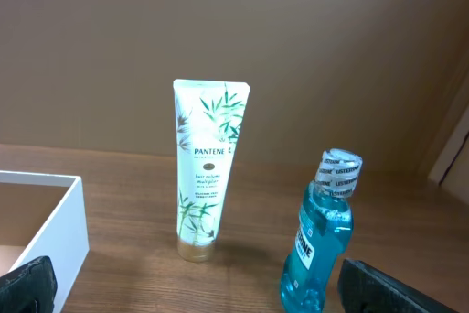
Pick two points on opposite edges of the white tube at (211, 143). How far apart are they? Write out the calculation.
True size ≈ 19.5 cm
Opposite edges: (211, 80), (211, 249)
Apparent size = 249 - 80 = 169 px
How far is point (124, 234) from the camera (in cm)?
39.5
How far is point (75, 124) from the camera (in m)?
0.60
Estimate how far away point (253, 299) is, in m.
0.32
